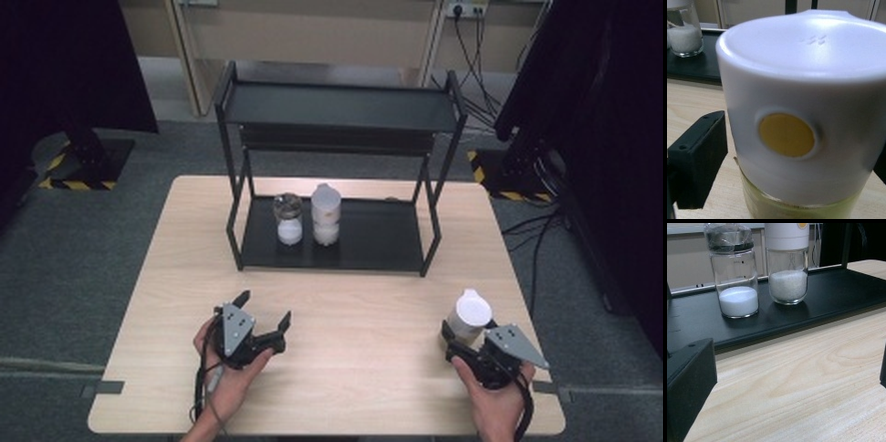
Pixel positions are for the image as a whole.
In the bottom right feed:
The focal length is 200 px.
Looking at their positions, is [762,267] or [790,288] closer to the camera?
[790,288]

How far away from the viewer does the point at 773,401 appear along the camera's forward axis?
0.163 metres

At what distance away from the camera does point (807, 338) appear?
0.242 m

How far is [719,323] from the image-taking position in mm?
264

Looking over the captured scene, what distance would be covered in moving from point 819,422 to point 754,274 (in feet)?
0.628

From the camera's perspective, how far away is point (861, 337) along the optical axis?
0.779 ft

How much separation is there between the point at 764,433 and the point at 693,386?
0.274 ft

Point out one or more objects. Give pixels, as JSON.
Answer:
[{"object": "white-capped glass jar", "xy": [786, 261]}, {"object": "dark-lidded glass jar", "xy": [732, 273]}]

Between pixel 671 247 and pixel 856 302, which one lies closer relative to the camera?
pixel 856 302

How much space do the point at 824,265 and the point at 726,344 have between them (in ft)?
4.710

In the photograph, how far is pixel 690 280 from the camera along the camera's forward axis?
1521mm

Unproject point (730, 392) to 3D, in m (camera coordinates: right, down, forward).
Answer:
(-0.040, 0.052, 0.173)

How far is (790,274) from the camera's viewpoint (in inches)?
10.70

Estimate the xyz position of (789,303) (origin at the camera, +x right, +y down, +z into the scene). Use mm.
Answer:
(20, -43, 298)

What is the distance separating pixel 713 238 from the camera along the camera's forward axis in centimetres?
22.2

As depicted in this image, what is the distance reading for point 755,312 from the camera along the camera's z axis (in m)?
0.286

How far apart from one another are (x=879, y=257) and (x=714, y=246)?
1354 millimetres

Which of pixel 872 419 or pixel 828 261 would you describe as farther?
pixel 828 261
